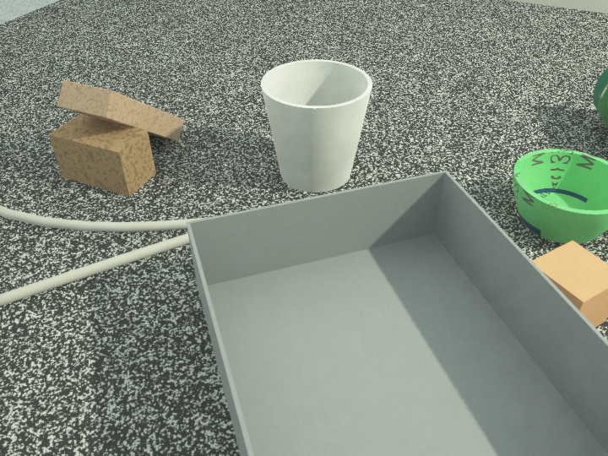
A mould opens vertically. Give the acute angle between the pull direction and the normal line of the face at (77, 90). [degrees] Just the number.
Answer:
51
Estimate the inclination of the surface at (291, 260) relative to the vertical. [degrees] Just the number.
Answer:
0
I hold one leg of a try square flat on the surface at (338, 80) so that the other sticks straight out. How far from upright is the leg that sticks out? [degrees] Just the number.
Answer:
81
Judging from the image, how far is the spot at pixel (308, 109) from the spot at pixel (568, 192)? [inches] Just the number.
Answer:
8
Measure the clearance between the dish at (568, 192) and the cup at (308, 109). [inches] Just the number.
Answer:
4
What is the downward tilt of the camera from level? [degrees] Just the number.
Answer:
39
